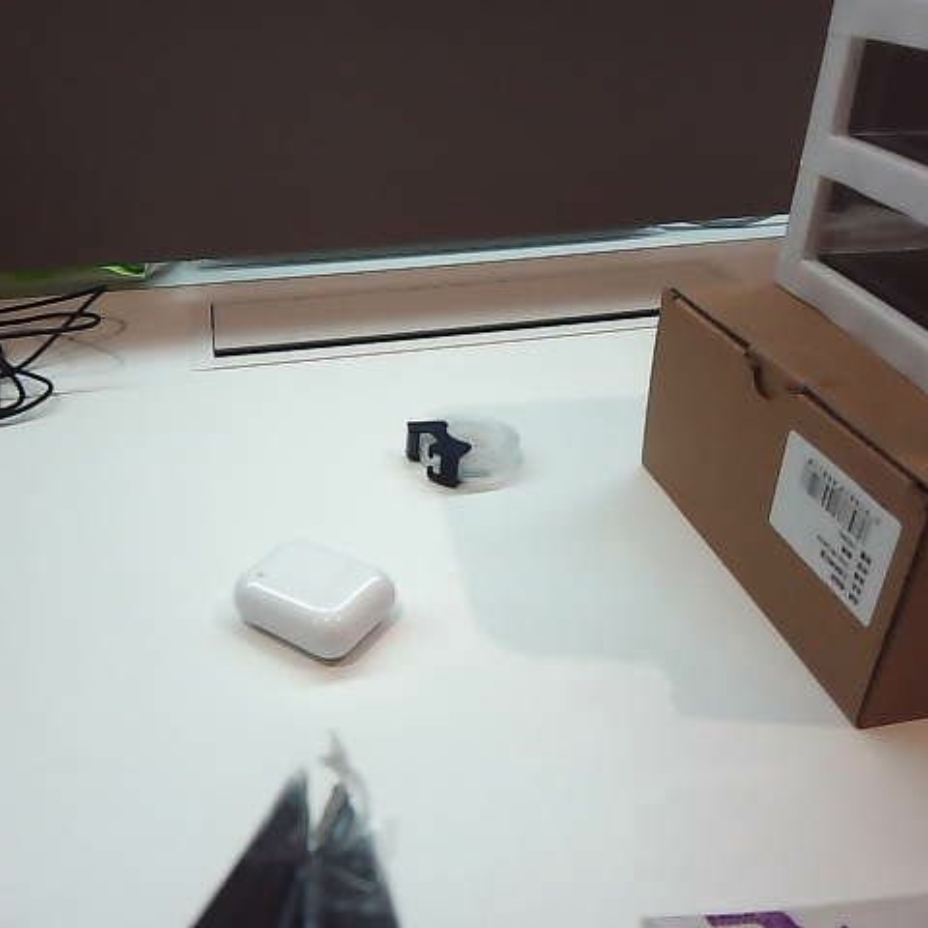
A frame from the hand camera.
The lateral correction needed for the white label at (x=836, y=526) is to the right.
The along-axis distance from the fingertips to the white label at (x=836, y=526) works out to 171 mm.
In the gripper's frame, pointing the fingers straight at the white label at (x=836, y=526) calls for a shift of 144 mm right and 73 mm down.
